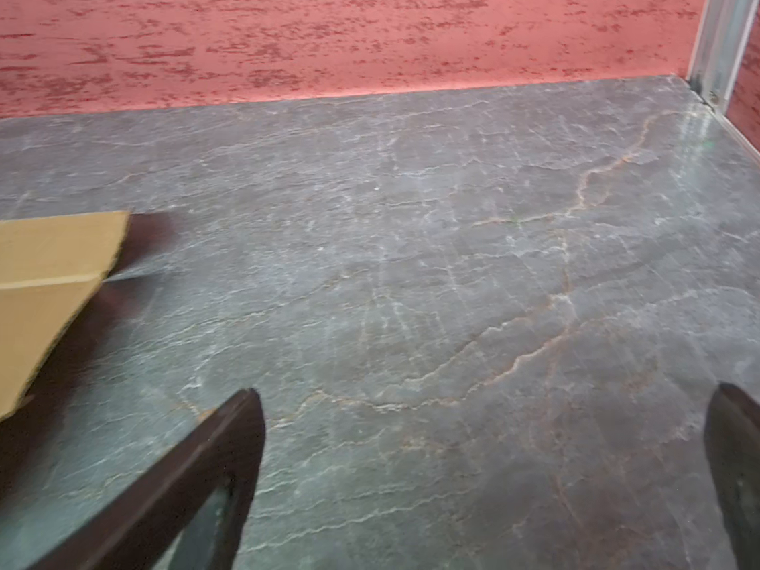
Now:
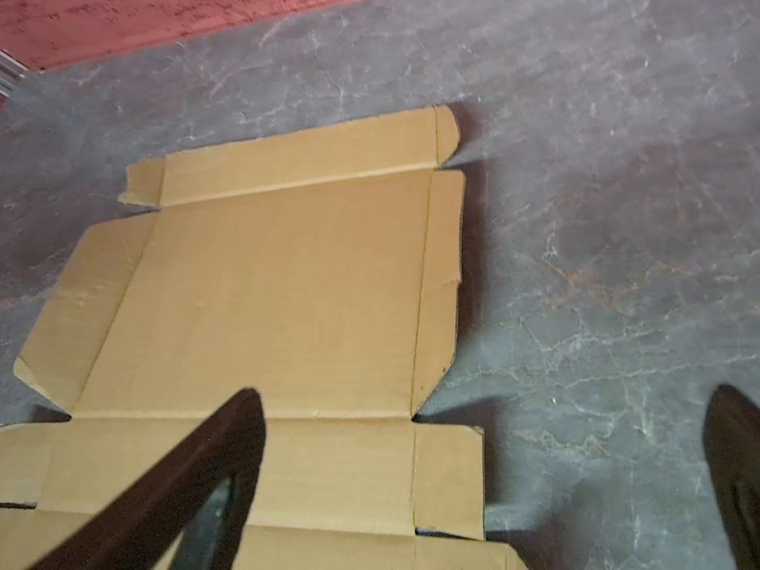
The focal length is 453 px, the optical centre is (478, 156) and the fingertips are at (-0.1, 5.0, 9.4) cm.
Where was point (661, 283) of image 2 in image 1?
[313, 419]
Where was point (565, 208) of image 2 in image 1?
[236, 329]
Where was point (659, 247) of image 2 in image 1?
[328, 372]
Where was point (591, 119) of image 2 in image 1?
[304, 235]
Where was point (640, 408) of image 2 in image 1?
out of view
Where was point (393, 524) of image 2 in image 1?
out of view
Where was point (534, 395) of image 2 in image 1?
out of view
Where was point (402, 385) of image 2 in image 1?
out of view
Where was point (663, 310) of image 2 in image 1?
[305, 453]
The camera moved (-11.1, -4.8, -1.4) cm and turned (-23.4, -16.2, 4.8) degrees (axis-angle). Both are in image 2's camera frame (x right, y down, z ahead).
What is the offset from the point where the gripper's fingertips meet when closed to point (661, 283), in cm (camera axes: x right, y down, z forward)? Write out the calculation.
Same point in image 1: (313, 419)
Lens distortion: small
Corrected for the turn = (313, 419) rotated by (23.4, 16.2, -4.8) degrees = (472, 207)
Disparity in x = 472 − 661 = -189 px
Pixels from centre = 472 − 478 = -6 px
Depth = (focal length × move right − pixels from centre × move ahead) / disparity = (453 × (-11.1) − (-6) × (-1.4)) / (-189) = (-5028.3 − 8.4) / (-189) = -5036.7 / (-189) = 26.6 cm
Right of the camera ≈ 10.8 cm
Down from the camera ≈ 7.1 cm
From the fingertips = (right, down, depth) − fingertips = (10.8, 7.1, 26.6) − (-0.1, 5.0, 9.4) = (10.9, 2.1, 17.2) cm
Would closing now pinch that exact spot? no
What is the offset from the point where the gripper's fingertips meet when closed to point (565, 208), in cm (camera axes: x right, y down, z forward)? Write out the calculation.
Same point in image 1: (236, 329)
Lens distortion: small
Corrected for the turn = (236, 329) rotated by (23.4, 16.2, -4.8) degrees = (399, 140)
Disparity in x = 399 − 565 = -166 px
Pixels from centre = 399 − 478 = -79 px
Depth = (focal length × move right − pixels from centre × move ahead) / disparity = (453 × (-11.1) − (-79) × (-1.4)) / (-166) = (-5028.3 − 110.6) / (-166) = -5138.9 / (-166) = 31.0 cm
Right of the camera ≈ 6.0 cm
Down from the camera ≈ 3.3 cm
From the fingertips = (right, down, depth) − fingertips = (6.0, 3.3, 31.0) − (-0.1, 5.0, 9.4) = (6.1, -1.7, 21.6) cm
Would closing now pinch that exact spot? no
